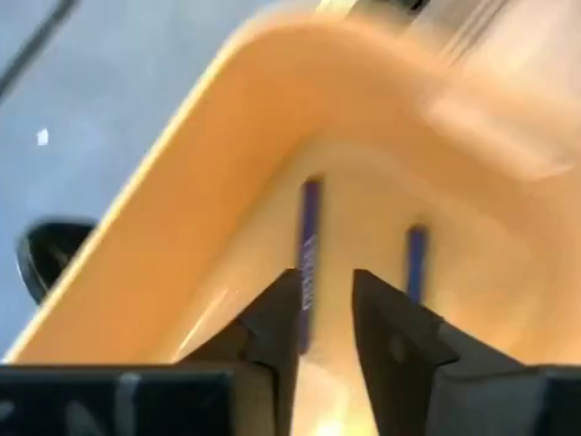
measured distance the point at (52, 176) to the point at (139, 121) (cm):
36.3
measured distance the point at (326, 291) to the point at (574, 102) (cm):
14.0
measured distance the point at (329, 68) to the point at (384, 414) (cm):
12.1
